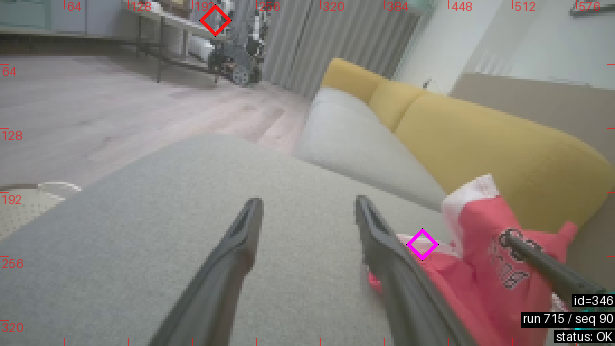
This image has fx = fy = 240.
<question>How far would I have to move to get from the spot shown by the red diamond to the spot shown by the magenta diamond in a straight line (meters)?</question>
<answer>3.73</answer>
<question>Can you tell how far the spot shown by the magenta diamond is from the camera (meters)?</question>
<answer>0.32</answer>
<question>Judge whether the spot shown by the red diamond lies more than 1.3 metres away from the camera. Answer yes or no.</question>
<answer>Yes.</answer>
